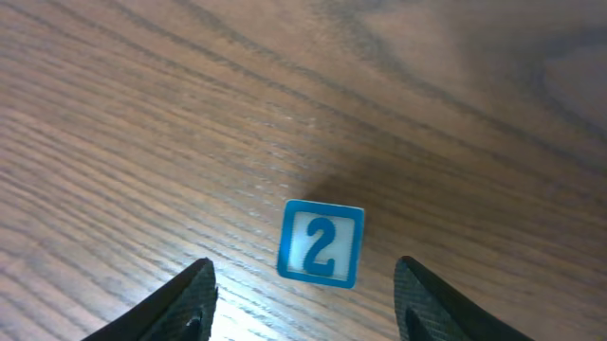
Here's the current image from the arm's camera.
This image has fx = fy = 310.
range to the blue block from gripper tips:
0.020 m
